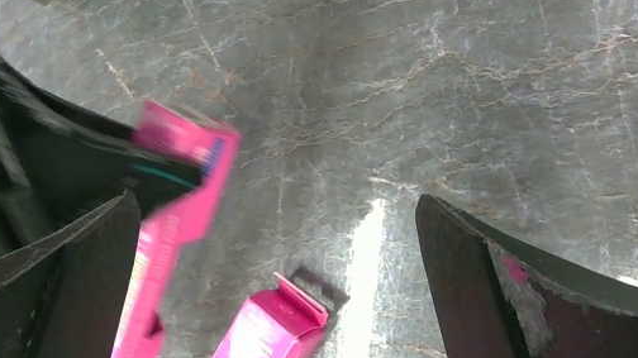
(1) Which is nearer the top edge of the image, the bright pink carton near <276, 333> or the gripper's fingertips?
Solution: the gripper's fingertips
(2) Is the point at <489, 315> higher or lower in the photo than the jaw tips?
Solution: lower
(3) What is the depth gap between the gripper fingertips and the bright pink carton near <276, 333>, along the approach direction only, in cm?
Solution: around 1.2 centimeters
